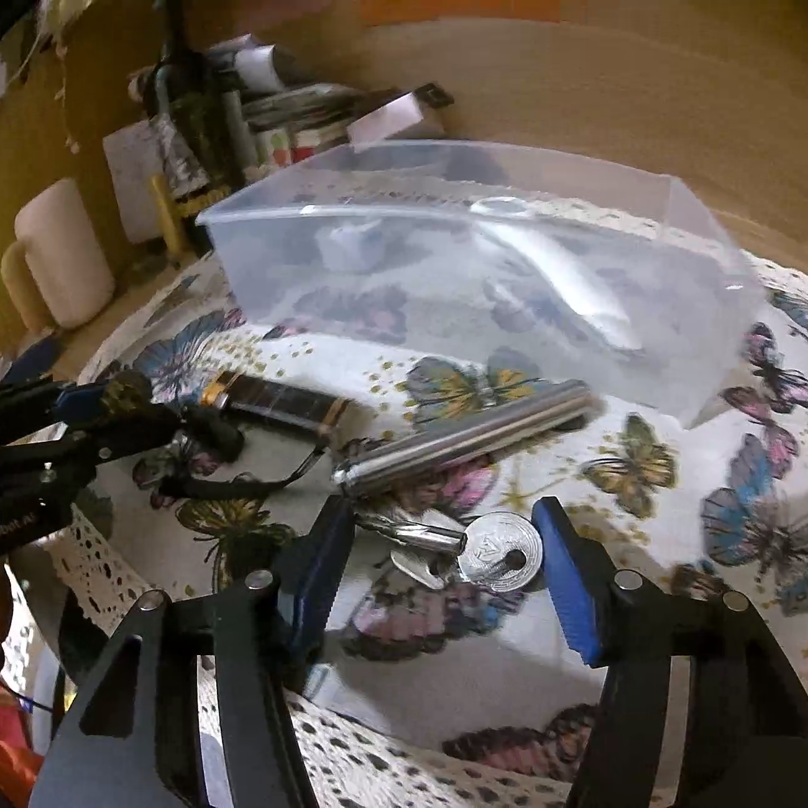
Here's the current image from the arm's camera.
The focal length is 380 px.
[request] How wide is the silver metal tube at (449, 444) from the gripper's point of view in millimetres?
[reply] 14
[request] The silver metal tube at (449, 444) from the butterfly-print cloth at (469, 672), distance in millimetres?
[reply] 76
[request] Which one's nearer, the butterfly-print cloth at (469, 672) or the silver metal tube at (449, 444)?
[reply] butterfly-print cloth
